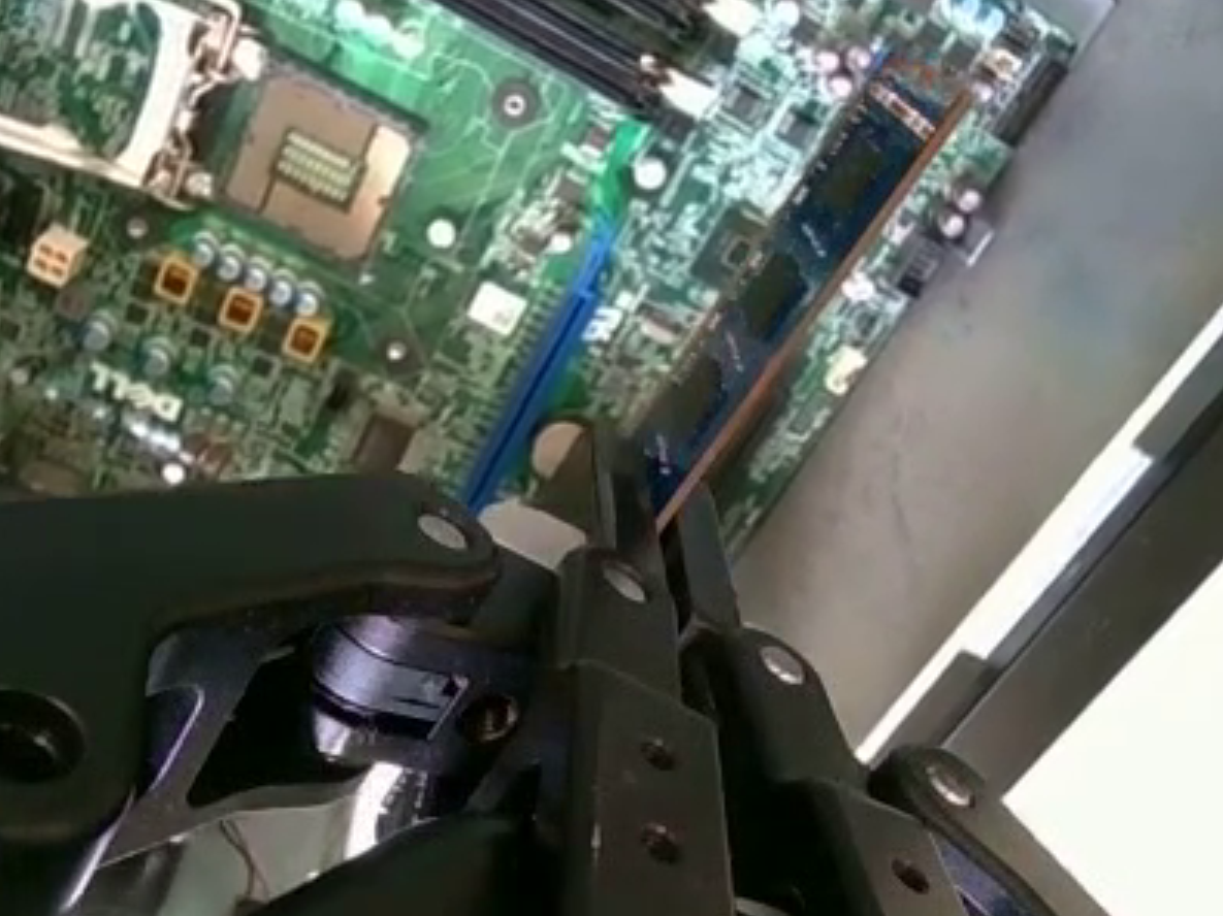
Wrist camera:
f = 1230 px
How wide does the hand have to open to take the processor chip at (320, 162), in cm? Answer: 4.0
Determine the distance from the processor chip at (320, 162) to the board at (552, 246). I need it in cm. Answer: 6.4
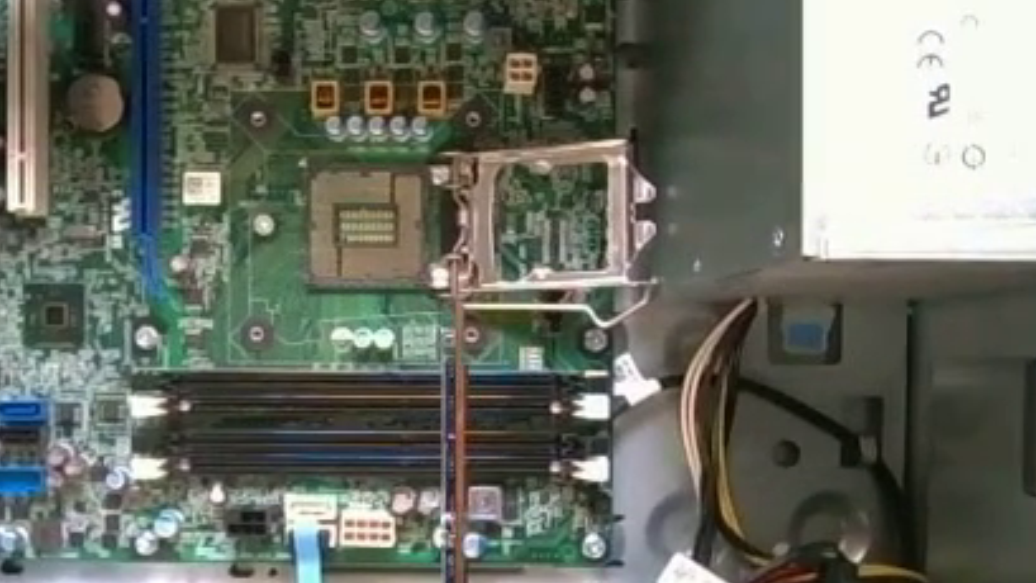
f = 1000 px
Determine the distance from the motherboard at (203, 107) to the processor chip at (366, 214). I need it in cm. Answer: 6.8
